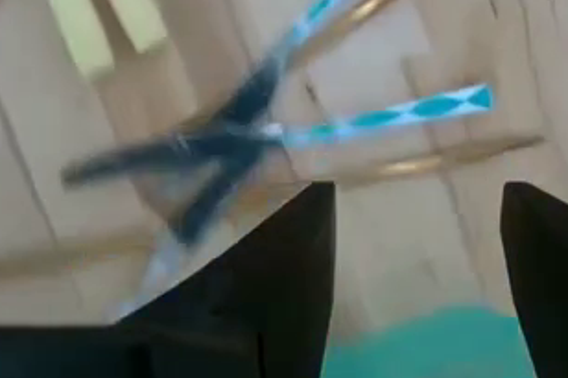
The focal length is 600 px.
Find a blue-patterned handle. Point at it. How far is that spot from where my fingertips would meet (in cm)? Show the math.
Where the fingertips would meet: pixel (420, 208), depth ≈ 10.9 cm
Blue-patterned handle: pixel (463, 102), depth ≈ 34.6 cm
Ahead = object depth − fingertip depth = 34.6 − 10.9 = 23.7 cm
Right of the fingertips ≈ 4.8 cm
Down from the fingertips ≈ -2.2 cm
Total distance = √(ahead² + right² + down²) = √(23.7² + 4.8² + (-2.2)²) = 24.3 cm
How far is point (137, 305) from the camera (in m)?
0.306
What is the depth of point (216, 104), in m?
0.319
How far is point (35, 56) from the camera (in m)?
0.301
